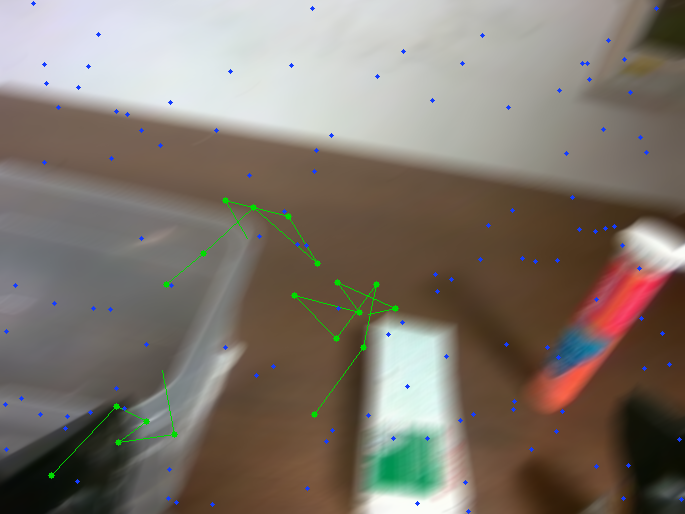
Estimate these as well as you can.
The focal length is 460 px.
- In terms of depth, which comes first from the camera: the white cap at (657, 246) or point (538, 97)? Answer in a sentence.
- The white cap at (657, 246) is closer to the camera.
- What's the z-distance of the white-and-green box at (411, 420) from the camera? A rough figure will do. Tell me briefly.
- 10 in, roughly.
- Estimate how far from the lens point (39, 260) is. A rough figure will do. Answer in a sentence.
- Its depth is about 11 in.
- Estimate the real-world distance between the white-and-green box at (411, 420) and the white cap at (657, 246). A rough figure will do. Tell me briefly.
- Around 6 in.
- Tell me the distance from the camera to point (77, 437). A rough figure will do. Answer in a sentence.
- I'd estimate 3 in.
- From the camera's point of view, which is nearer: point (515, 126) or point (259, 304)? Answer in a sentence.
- Point (259, 304) is closest.
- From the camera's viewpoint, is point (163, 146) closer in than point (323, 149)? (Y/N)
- Y
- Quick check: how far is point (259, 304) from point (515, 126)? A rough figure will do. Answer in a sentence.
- It's about 17 in.
